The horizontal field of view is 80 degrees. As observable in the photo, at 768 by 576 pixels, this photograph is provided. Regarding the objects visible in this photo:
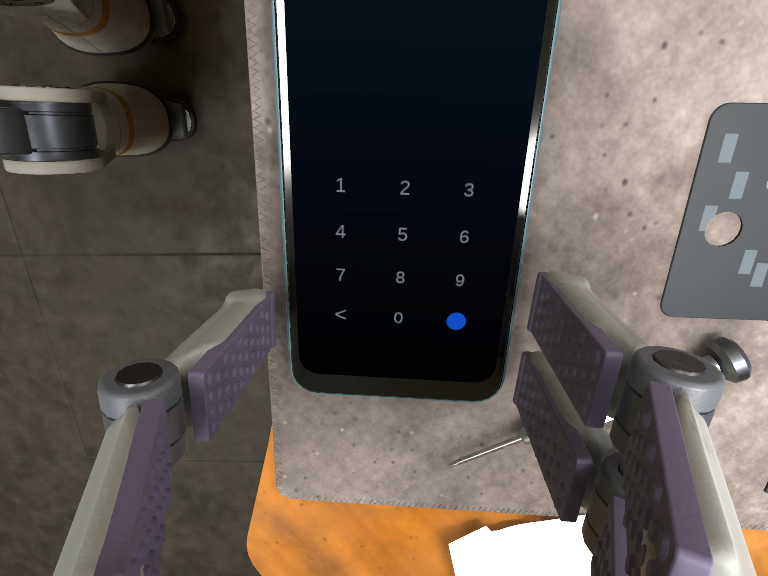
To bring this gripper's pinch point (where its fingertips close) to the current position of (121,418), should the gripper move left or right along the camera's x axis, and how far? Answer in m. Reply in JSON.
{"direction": "left", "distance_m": 0.052}

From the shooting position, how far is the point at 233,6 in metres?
0.801

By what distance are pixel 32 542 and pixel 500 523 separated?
1.662 meters

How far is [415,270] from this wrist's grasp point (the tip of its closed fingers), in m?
0.030

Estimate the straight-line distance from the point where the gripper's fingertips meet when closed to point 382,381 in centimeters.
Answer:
3.8

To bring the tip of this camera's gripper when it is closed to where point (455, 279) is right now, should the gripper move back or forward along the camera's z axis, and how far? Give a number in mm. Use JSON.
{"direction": "forward", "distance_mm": 18}

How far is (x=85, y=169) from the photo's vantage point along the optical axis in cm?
51.3

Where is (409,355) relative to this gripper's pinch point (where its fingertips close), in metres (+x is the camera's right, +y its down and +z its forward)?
(0.005, 0.006, 0.030)

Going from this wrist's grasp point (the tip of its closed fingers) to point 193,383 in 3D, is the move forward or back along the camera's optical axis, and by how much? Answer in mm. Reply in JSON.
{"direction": "back", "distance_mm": 32}

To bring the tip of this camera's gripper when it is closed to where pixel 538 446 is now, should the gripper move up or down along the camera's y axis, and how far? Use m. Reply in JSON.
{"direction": "down", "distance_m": 0.025}

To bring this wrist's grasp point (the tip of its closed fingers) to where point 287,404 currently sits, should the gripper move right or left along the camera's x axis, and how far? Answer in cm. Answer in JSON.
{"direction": "left", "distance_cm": 4.1}

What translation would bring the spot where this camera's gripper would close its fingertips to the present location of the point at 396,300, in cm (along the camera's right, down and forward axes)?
(0.0, -1.3, 2.2)

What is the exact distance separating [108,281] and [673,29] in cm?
111.3

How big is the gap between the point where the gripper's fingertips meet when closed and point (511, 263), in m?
0.047

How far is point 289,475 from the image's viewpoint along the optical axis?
19.3 cm

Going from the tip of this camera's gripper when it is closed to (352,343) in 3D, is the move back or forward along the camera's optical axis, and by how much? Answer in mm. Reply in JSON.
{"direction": "forward", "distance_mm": 29}

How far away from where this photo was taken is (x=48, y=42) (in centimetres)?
83.6

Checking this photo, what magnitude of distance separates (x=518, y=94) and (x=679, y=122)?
0.051m

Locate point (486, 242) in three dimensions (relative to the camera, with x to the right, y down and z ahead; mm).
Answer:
(32, -14, 143)

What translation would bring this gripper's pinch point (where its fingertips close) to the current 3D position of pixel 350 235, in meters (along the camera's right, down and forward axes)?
(-0.014, -0.034, 0.015)
